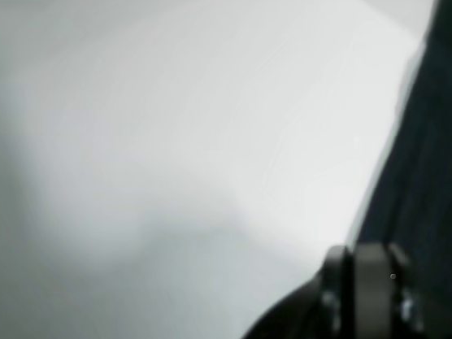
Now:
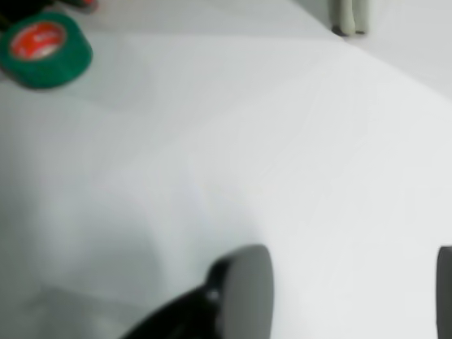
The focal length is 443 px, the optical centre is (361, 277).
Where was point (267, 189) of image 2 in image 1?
[188, 117]
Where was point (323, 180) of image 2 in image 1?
[255, 112]
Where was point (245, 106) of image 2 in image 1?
[172, 20]
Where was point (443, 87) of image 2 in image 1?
[403, 15]
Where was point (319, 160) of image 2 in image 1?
[253, 88]
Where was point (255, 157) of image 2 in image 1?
[178, 79]
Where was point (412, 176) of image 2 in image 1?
[358, 114]
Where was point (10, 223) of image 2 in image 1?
out of view
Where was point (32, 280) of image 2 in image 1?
out of view
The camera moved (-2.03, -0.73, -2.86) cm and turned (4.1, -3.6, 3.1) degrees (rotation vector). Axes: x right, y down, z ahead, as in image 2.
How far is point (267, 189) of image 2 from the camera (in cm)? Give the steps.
Match in image 1: (188, 117)
Lens distortion: small
Without the rotation = (188, 117) rotated by (-4.1, 3.6, -3.1) degrees = (216, 163)
Parallax in x = 216 − 267 = -51 px
Pixels from centre = 216 − 361 = -145 px
Depth = (focal length × move right − pixels from centre × move ahead) ÷ parallax = (443 × (-2.03) − (-145) × (-2.86)) ÷ (-51) = (-899.29 − 414.7) ÷ (-51) = -1313.99 ÷ (-51) = 25.8 cm
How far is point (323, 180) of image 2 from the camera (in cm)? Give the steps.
Match in image 1: (255, 112)
Lens distortion: small
Without the rotation = (255, 112) rotated by (-4.1, 3.6, -3.1) degrees = (279, 154)
Parallax in x = 279 − 323 = -44 px
Pixels from centre = 279 − 361 = -82 px
Depth = (focal length × move right − pixels from centre × move ahead) ÷ parallax = (443 × (-2.03) − (-82) × (-2.86)) ÷ (-44) = (-899.29 − 234.52) ÷ (-44) = -1133.81 ÷ (-44) = 25.8 cm
